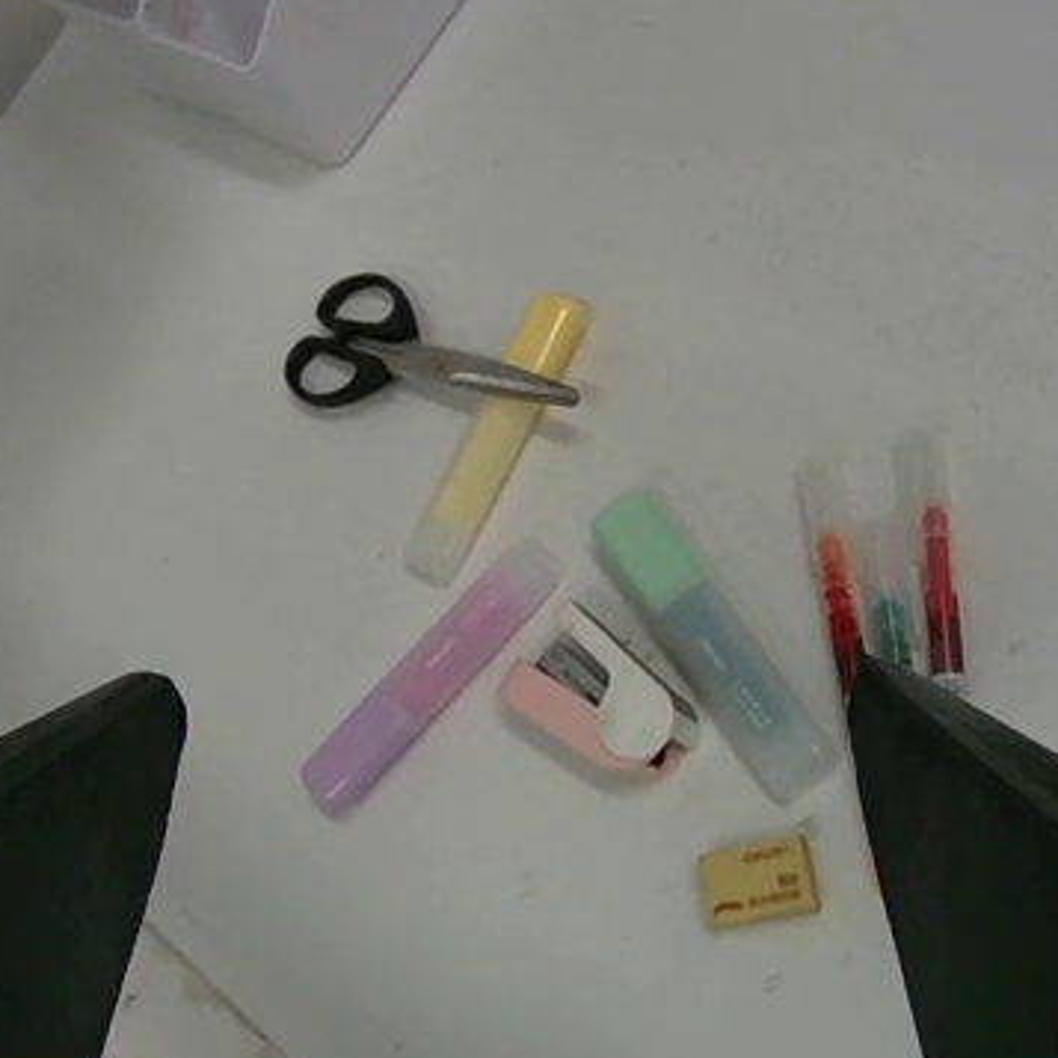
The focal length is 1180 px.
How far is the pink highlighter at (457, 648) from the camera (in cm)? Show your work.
Physical size ≈ 12.1 cm
Edge pixels: (315, 797), (547, 555)
Size in pixels = sqrt((547 - 315)^2 + (797 - 555)^2) = 335 px
Distance from the camera = focal length * physical size / size in pixels = 1180 * 12.1 / 335 = 42.6 cm
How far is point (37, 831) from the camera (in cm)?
10.9
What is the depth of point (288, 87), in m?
0.51
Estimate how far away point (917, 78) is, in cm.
44.0
